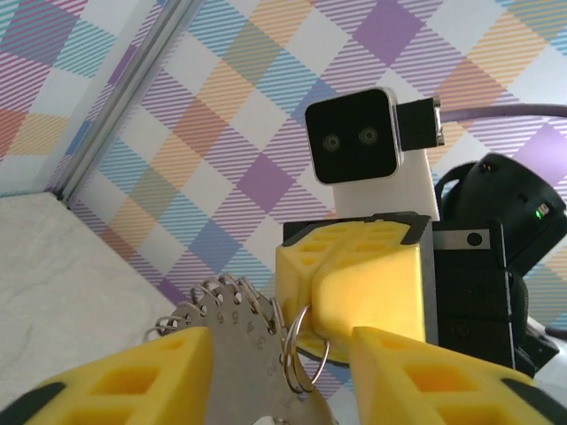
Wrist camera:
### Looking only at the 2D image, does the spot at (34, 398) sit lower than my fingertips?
Yes.

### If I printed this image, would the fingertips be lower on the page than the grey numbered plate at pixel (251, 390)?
No.

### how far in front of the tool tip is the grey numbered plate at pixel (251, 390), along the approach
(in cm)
Approx. 0.5 centimeters.

